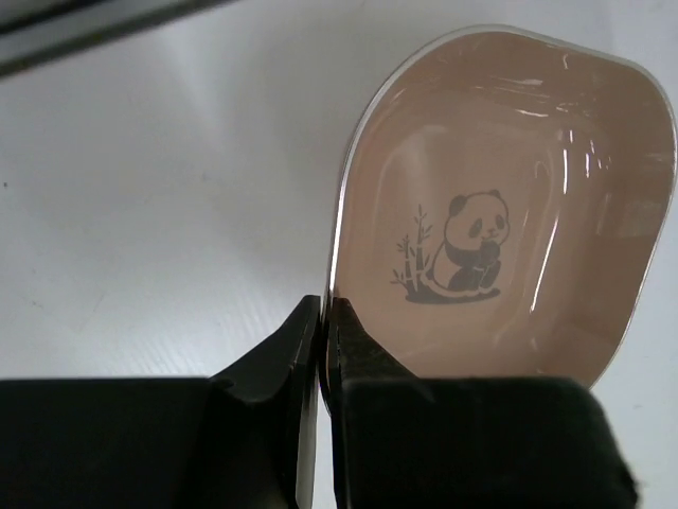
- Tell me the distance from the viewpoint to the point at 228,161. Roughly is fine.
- About 19 cm.
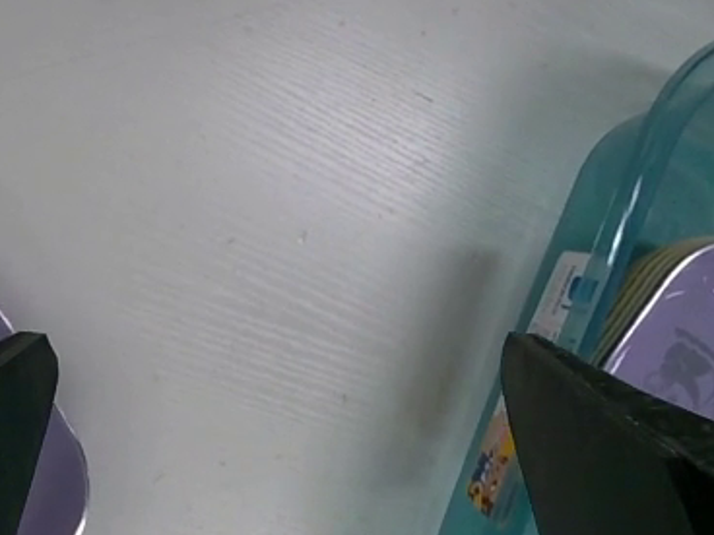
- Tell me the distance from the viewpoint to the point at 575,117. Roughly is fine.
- About 39 cm.
